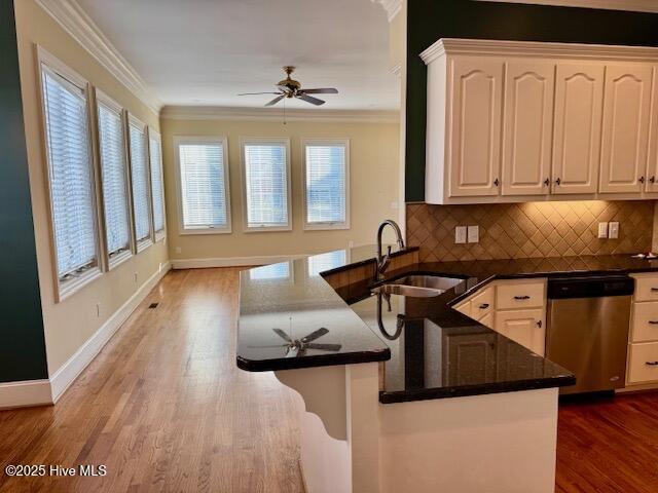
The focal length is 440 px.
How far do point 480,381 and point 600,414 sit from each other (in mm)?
2200

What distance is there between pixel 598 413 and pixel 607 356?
37cm

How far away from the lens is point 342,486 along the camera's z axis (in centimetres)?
124

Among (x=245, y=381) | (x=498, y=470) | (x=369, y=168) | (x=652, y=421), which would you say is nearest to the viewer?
(x=498, y=470)

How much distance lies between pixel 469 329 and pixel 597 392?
195 cm

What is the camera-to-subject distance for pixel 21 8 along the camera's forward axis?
276 cm

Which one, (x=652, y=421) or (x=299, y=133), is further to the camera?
(x=299, y=133)

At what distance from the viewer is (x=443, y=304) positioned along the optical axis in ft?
6.79

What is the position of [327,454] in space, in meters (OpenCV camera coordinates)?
(-0.01, 0.71, 1.50)

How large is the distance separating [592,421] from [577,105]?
2057 mm

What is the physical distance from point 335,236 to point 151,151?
3617mm

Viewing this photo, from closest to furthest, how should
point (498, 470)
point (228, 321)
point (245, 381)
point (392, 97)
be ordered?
point (498, 470) < point (245, 381) < point (228, 321) < point (392, 97)

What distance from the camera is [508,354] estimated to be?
53.7 inches

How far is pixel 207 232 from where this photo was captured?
8055 mm

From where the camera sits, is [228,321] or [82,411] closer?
[82,411]

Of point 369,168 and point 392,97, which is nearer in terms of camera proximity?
point 392,97

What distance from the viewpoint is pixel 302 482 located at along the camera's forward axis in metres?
2.18

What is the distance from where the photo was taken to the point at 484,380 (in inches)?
46.5

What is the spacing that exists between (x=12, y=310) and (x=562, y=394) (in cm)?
366

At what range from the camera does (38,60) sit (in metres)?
2.96

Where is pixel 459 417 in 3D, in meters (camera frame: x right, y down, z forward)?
(0.35, 0.46, 1.18)

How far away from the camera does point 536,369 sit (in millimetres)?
1243

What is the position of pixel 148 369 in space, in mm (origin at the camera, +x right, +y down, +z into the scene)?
(-1476, 1005, 3596)
